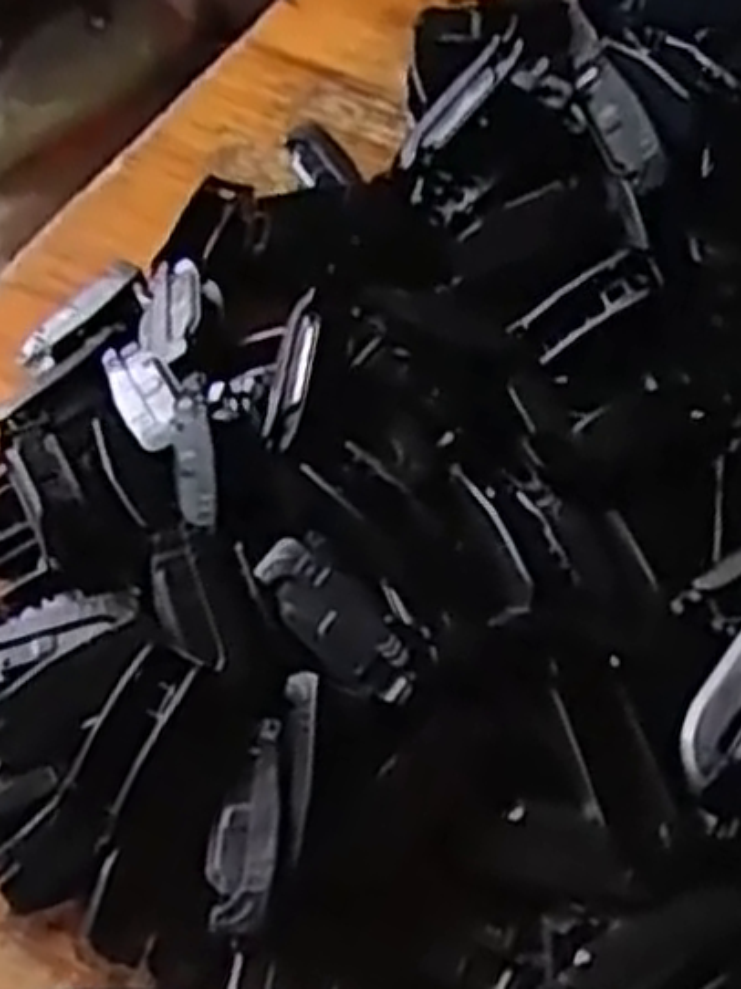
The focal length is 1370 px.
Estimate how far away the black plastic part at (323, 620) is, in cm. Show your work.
Edges: (273, 545), (408, 694)
Actual span: about 4.7 cm
Span in the image = sqrt((408 - 273)^2 + (694 - 545)^2) = 201 px
Distance = focal length * actual span / span in the image = 1370 * 4.7 / 201 = 32.0 cm
